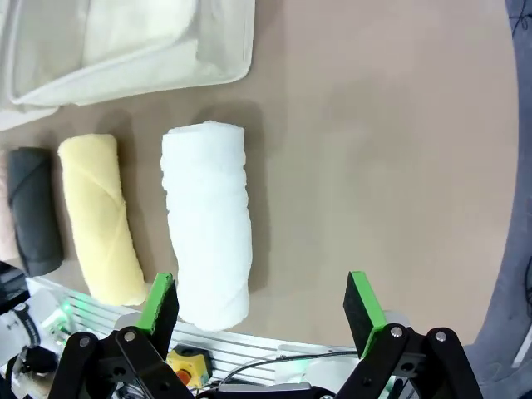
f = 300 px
**Question:** The white towel at (x=207, y=249): how wide? Measure in inches.
**Answer:** Approximately 3.2 inches

**Question:** Depth estimate for the white towel at (x=207, y=249), please. Measure in inches.
**Answer:** Approximately 10.8 inches

